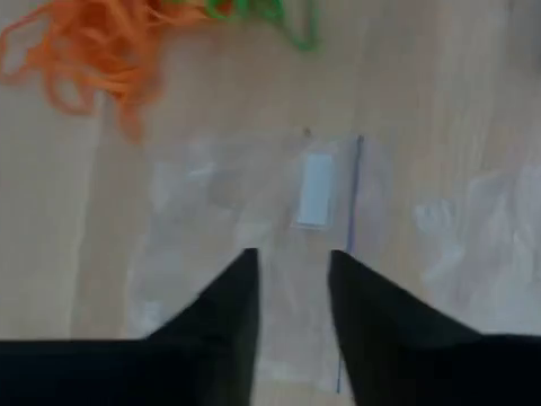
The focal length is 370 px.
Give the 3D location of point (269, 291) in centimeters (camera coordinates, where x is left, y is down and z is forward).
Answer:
(0.1, 6.0, 24.6)

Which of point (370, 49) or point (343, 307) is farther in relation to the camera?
point (370, 49)

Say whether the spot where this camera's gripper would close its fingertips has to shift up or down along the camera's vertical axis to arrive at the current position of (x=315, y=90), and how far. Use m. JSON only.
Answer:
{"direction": "up", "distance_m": 0.093}

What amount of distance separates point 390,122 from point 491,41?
3.24 inches

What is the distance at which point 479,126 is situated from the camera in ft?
0.786

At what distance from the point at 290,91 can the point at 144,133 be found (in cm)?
10.3

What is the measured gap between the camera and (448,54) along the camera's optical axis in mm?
240

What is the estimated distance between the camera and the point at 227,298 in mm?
74

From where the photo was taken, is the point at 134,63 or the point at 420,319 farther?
the point at 134,63

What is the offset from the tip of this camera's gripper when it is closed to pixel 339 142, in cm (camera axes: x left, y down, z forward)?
(-3.9, -5.9, 13.4)

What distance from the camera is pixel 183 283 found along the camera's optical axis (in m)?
0.249

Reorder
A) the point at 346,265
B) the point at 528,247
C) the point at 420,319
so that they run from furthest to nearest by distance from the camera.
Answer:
the point at 528,247 > the point at 346,265 > the point at 420,319

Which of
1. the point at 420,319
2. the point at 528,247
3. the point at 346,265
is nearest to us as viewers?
the point at 420,319

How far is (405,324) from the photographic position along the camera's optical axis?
0.064 metres

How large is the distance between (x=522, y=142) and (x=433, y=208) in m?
0.070

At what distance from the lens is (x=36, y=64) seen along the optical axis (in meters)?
0.249

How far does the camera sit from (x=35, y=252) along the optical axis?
0.254 meters

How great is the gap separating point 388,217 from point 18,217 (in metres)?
0.259

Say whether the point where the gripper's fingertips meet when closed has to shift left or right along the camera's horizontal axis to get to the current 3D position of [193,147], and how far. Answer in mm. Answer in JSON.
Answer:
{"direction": "left", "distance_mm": 60}

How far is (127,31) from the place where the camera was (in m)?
0.226

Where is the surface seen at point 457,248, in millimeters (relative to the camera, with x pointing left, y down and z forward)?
(-121, 30, 241)

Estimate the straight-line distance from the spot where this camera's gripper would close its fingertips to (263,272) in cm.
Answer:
14.1

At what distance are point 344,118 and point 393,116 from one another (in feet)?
0.106

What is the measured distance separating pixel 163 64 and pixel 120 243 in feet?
0.416

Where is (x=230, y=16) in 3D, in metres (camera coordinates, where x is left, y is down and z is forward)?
(0.027, -0.125, 0.243)

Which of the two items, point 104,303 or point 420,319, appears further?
point 104,303

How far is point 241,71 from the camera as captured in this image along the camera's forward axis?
24.6cm
